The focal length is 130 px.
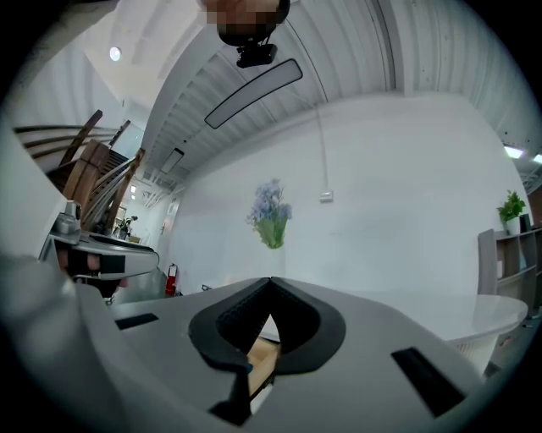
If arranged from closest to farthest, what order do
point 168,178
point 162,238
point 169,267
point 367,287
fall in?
point 367,287 → point 169,267 → point 162,238 → point 168,178

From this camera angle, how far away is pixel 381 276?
20.28 inches

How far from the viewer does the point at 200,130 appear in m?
1.760

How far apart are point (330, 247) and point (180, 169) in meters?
3.770

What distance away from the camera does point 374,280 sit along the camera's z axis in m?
0.529

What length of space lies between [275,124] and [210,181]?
4.380 ft

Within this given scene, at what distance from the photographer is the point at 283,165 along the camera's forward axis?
117.1 cm

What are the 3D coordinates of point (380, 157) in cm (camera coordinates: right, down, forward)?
(77.7, -40.6, 69.5)

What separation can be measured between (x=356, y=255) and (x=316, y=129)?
3.880 feet

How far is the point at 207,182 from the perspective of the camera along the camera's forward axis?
6.582 feet

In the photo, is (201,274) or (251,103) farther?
(201,274)

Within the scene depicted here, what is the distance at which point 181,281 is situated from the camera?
60.69 inches

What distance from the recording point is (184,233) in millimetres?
1902

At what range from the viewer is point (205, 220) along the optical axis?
163.0cm

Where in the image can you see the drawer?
[258, 359]

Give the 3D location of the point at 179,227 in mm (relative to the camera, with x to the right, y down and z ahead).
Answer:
(-1751, 250, 2121)

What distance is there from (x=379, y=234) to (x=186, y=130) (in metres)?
2.859

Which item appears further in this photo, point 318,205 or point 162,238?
point 162,238
